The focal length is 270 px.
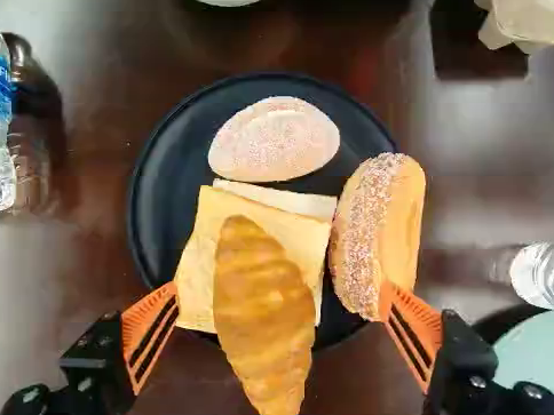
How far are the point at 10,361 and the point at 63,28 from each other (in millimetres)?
304

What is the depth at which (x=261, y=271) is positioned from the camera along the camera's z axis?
6.74 inches

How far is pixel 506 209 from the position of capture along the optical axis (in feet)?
0.917

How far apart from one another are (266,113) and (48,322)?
24.9 cm

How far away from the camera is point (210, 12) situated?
0.934ft

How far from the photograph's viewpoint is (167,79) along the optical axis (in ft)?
0.881

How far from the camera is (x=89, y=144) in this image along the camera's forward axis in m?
0.251

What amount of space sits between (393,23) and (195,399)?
1.378ft

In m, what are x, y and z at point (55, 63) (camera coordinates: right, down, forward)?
(-0.207, -0.135, 0.261)

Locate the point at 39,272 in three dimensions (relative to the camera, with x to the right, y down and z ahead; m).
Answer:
(-0.202, 0.056, 0.228)

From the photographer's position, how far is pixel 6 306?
0.220 metres

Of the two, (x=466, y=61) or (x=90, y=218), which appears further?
(x=466, y=61)

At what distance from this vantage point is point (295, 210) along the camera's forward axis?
0.231m

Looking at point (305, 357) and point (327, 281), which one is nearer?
point (305, 357)

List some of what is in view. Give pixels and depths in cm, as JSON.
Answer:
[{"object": "square slice", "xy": [194, 253], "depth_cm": 20.6}, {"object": "croissant", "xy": [266, 333], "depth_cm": 16.1}, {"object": "black plate", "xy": [166, 157], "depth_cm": 24.7}]

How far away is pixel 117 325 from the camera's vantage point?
0.118 meters

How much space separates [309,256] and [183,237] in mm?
112
